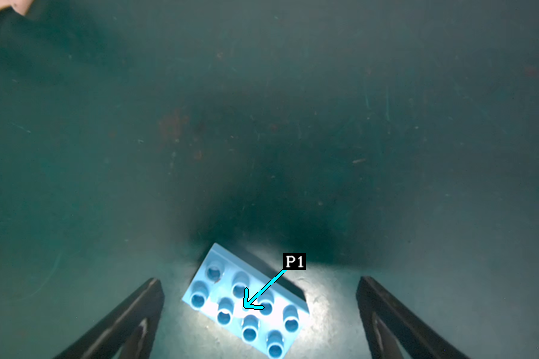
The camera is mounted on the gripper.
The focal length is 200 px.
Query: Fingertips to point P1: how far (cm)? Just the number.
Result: 1.6
